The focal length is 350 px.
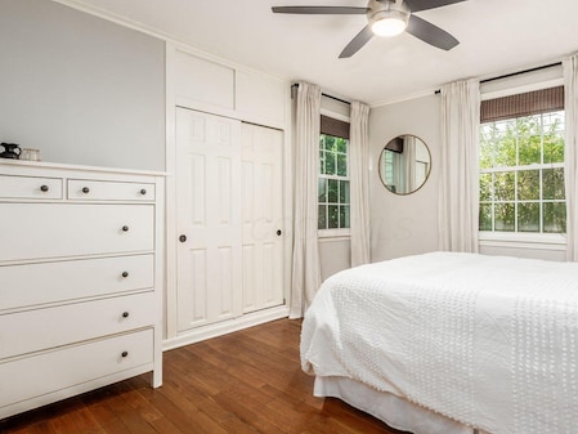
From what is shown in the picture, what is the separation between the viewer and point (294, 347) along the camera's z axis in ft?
9.52

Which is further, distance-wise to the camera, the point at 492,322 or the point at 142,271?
the point at 142,271

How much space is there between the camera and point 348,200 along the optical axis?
442 centimetres

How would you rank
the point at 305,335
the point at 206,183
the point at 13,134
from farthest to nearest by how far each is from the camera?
1. the point at 206,183
2. the point at 13,134
3. the point at 305,335

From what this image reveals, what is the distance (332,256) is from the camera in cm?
422

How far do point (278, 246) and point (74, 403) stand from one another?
214cm

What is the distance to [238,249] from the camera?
11.4 feet

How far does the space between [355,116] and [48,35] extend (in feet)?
9.91

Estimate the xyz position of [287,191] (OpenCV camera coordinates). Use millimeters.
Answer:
(13, -271, 3834)

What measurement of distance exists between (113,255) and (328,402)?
152 centimetres

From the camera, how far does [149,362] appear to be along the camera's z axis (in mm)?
2321

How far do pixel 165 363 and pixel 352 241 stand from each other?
96.1 inches

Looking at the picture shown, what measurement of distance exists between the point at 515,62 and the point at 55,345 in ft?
13.5

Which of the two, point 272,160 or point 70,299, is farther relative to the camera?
point 272,160

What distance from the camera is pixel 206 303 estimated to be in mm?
3249

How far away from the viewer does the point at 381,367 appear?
1.69 m

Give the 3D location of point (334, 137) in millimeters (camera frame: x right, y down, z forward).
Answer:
(579, -970, 4308)

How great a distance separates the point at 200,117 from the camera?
10.6 ft

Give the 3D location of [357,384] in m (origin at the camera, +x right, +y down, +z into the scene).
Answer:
(0.39, 0.93, 1.89)

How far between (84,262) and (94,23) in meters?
1.76

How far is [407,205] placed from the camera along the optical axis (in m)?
4.12

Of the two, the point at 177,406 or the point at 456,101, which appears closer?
the point at 177,406

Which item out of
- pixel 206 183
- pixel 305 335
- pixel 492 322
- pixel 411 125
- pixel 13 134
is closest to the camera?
pixel 492 322
